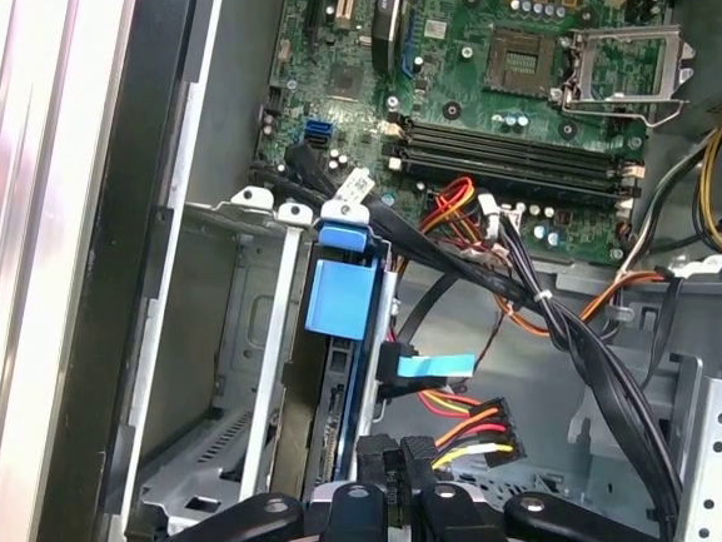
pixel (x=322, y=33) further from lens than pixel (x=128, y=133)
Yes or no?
Yes

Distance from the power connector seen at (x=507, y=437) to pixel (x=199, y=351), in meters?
0.177

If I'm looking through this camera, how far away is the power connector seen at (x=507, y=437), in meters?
0.192

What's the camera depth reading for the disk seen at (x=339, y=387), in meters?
0.183

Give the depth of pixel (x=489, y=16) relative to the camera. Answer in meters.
0.319

